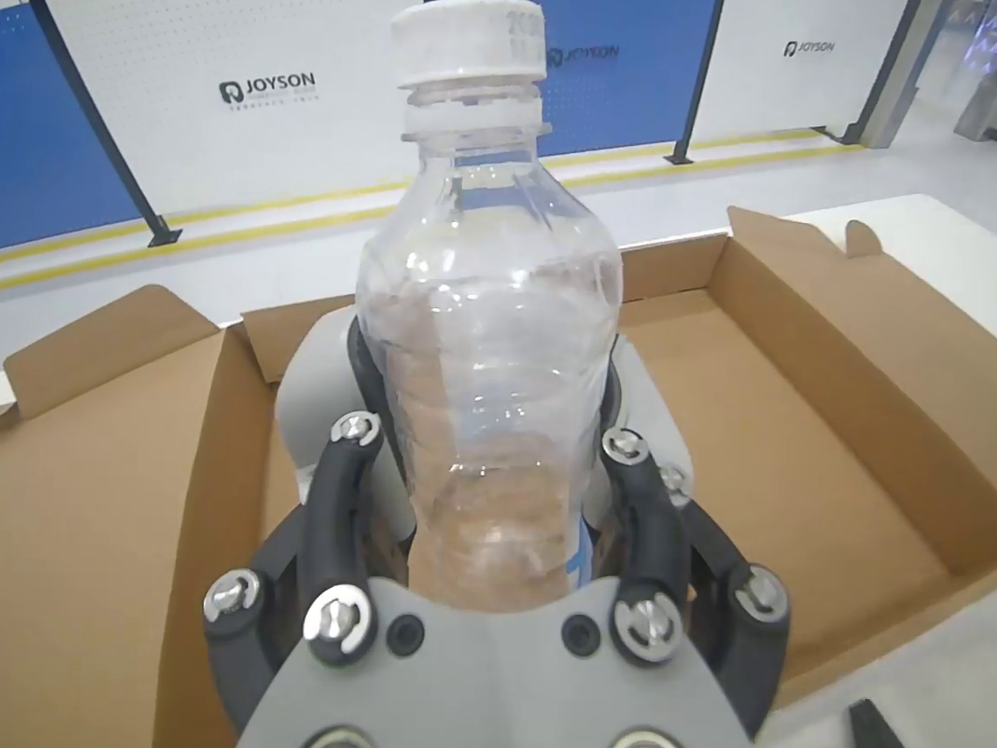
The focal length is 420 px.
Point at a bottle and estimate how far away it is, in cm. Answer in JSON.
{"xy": [490, 348], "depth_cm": 9.1}
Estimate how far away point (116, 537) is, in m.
0.224
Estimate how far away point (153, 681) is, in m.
0.169
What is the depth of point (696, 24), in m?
2.085
